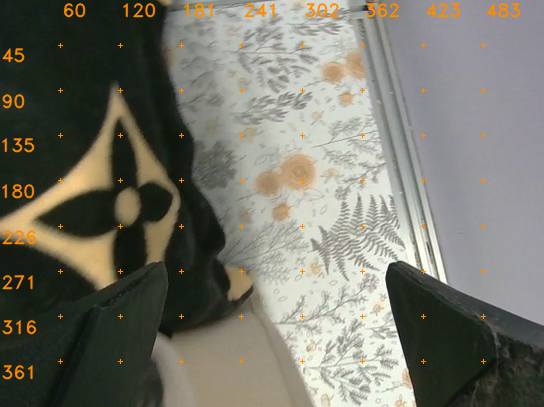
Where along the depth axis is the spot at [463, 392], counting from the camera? about 8.5 centimeters
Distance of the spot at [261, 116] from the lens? about 48.6 centimeters
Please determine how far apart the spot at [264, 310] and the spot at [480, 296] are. about 28.6 centimeters
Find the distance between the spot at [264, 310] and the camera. about 45.5 centimeters
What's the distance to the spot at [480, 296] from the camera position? about 49.5 centimeters
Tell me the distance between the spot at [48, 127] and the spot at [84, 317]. about 19.2 centimeters
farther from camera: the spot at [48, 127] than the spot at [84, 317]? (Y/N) Y
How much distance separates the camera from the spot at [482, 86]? about 42.0 centimeters
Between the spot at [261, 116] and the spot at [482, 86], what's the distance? about 25.3 centimeters
